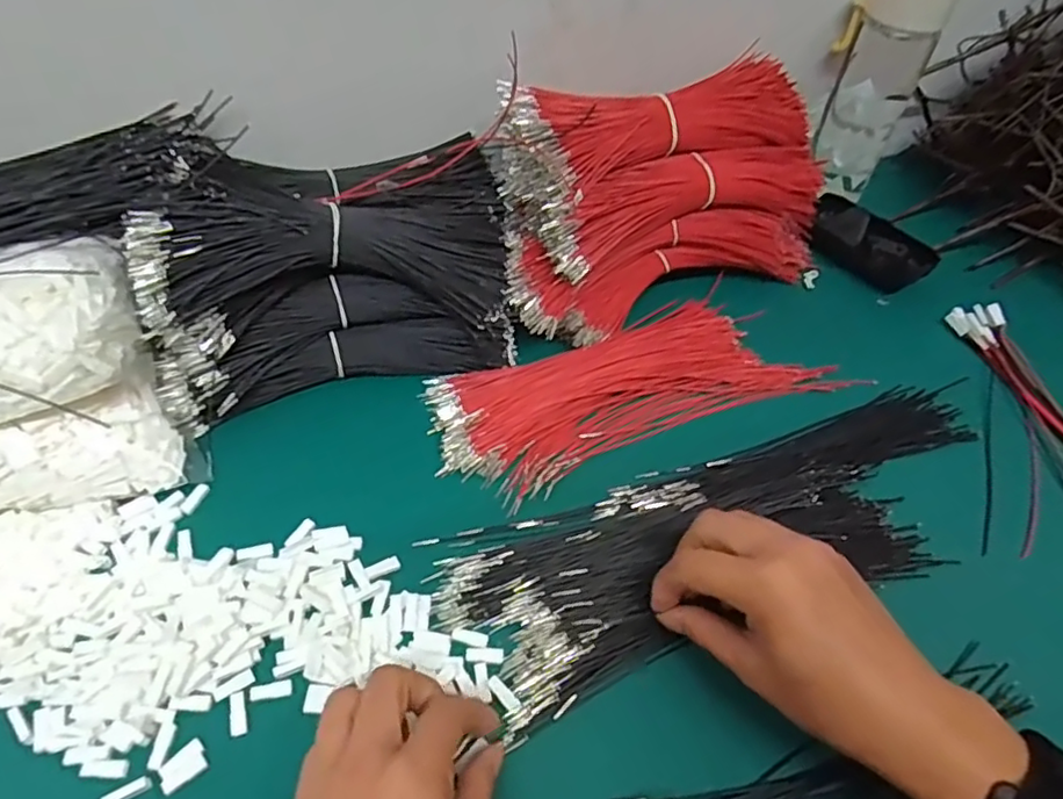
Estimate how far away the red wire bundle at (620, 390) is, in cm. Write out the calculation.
Edges: (442, 473), (800, 367)
Actual size: about 25.7 cm
Apparent size = sqrt((800 - 442)^2 + (473 - 367)^2) = 373 px
Focal length: about 670 px
Distance from the camera = focal length * actual size / apparent size = 670 * 25.7 / 373 = 46.2 cm
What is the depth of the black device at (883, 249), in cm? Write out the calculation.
Edges: (817, 202), (931, 271)
Actual size: about 11.1 cm
Apparent size = sqrt((931 - 817)^2 + (271 - 202)^2) = 133 px
Distance from the camera = focal length * actual size / apparent size = 670 * 11.1 / 133 = 55.9 cm
